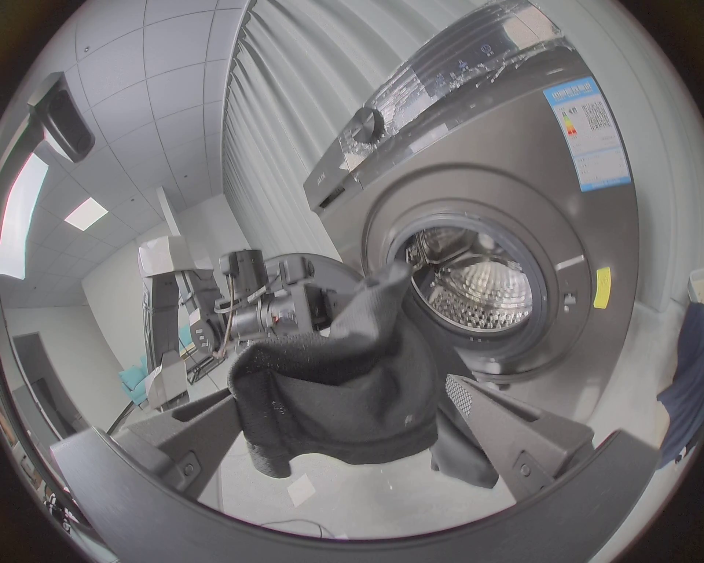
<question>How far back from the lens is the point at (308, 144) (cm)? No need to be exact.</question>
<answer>As far as I can tell, the point at (308, 144) is 107 centimeters from the camera.</answer>
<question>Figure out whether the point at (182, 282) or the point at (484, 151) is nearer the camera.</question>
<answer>Between the point at (484, 151) and the point at (182, 282), the lens is nearest to the point at (484, 151).</answer>
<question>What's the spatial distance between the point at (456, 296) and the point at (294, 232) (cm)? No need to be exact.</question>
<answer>The distance from the point at (456, 296) to the point at (294, 232) is 169 centimeters.</answer>
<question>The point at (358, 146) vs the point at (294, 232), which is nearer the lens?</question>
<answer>Comparing the point at (358, 146) with the point at (294, 232), the nearer to the camera is the point at (358, 146).</answer>
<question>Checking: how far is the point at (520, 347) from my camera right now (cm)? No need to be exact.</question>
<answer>The camera is separated from the point at (520, 347) by 26 centimeters.</answer>
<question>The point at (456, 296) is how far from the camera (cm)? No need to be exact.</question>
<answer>The distance between the lens and the point at (456, 296) is 60 centimeters.</answer>
